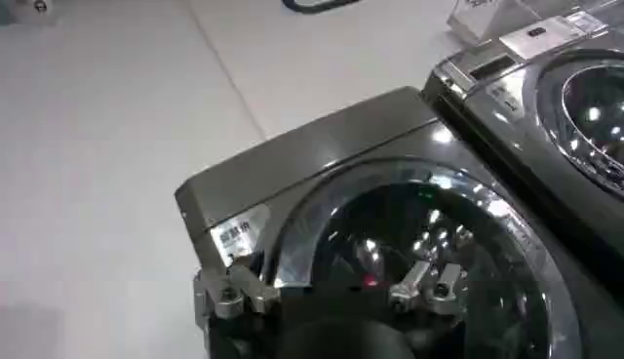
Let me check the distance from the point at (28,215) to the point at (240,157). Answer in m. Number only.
1.321

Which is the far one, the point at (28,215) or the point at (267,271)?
point at (28,215)

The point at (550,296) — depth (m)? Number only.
0.597

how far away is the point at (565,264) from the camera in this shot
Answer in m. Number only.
0.694

